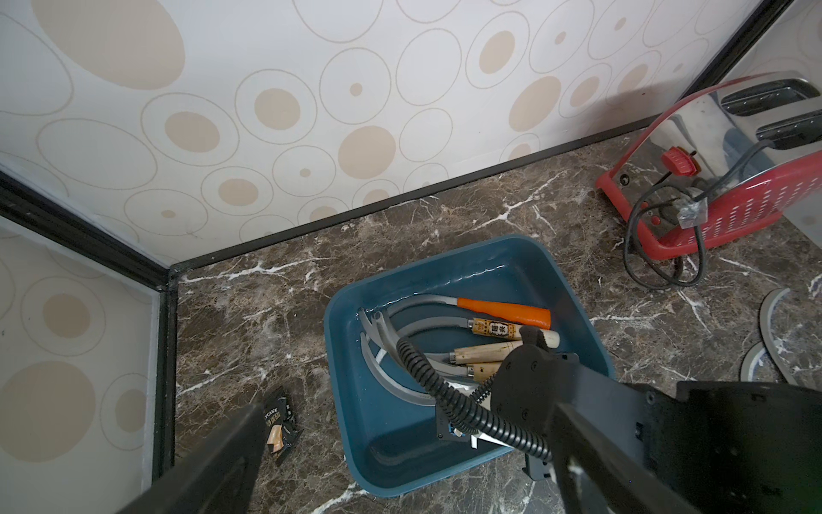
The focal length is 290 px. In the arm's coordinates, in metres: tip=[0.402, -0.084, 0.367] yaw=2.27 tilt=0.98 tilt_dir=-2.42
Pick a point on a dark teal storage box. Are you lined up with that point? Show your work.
Dark teal storage box: at (398, 457)
Where the gripper would land if it went straight down: (415, 426)
Error right in the image: about -0.023 m
Error up in the image: about -0.034 m
Image right, in the arm's axes = (cos(yaw), sin(yaw)) = (cos(2.27), sin(2.27)) = (-0.644, 0.765)
Image up, in the arm's axes = (-sin(yaw), cos(yaw)) = (-0.765, -0.644)
Move = error right * image right + error up * image up = -0.023 * (-0.644, 0.765) + (-0.034) * (-0.765, -0.644) = (0.041, 0.004) m
Goal = tip + move = (0.402, -0.084) + (0.041, 0.004) = (0.443, -0.080) m
Length of the move = sqrt(0.041^2 + 0.004^2) = 0.041 m
Lined up (within 0.02 m)? 0.041 >= 0.02, so no
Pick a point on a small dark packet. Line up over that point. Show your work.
Small dark packet: at (281, 423)
Where the gripper would land if it went straight down: (415, 426)
Error right in the image: about -0.183 m
Error up in the image: about 0.003 m
Image right, in the arm's axes = (cos(yaw), sin(yaw)) = (cos(2.27), sin(2.27)) = (-0.644, 0.765)
Image up, in the arm's axes = (-sin(yaw), cos(yaw)) = (-0.765, -0.644)
Move = error right * image right + error up * image up = -0.183 * (-0.644, 0.765) + 0.003 * (-0.765, -0.644) = (0.116, -0.142) m
Goal = tip + move = (0.402, -0.084) + (0.116, -0.142) = (0.518, -0.226) m
Length of the move = sqrt(0.116^2 + (-0.142)^2) = 0.183 m
Lined up already (within 0.02 m)? 0.183 >= 0.02, so no
